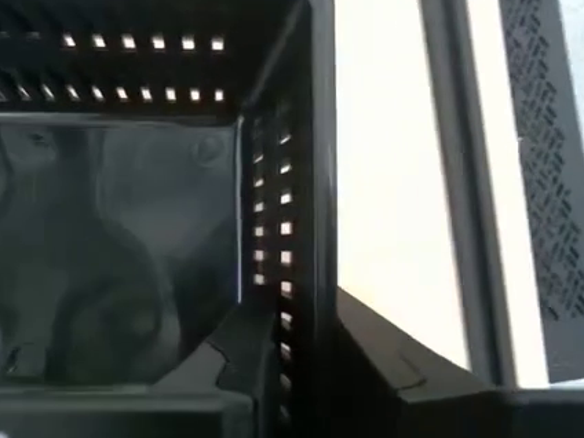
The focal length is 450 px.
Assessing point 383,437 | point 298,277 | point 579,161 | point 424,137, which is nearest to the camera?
point 383,437

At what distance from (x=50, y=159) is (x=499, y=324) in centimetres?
18.1

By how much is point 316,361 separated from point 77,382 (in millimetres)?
91

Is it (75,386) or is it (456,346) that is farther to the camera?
(456,346)

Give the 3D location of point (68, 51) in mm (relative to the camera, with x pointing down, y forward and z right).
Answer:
(-43, 108, -57)

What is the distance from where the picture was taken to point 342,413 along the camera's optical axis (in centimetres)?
8.1

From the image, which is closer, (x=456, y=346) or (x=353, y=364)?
(x=353, y=364)

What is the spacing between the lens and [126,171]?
0.14 metres

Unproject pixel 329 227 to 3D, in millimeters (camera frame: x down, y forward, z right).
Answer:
(2, 84, 7)

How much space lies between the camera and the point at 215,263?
142 mm

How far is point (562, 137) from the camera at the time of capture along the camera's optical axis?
1.743ft

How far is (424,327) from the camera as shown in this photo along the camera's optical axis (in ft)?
0.53

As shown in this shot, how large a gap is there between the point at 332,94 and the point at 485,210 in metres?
0.13

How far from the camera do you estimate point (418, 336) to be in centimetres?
16.1

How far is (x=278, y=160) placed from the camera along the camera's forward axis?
0.11 metres

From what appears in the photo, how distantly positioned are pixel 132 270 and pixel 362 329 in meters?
0.09

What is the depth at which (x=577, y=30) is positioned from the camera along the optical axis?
3.951 feet

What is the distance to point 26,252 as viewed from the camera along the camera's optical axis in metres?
0.13

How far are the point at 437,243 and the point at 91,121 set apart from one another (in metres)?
0.12

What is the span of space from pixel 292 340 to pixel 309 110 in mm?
47

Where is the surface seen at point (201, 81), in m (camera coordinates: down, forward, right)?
(-0.039, 0.123, -0.026)

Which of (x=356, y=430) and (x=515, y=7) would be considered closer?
(x=356, y=430)

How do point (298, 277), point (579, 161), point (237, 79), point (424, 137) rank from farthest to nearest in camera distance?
point (579, 161) > point (424, 137) > point (237, 79) > point (298, 277)
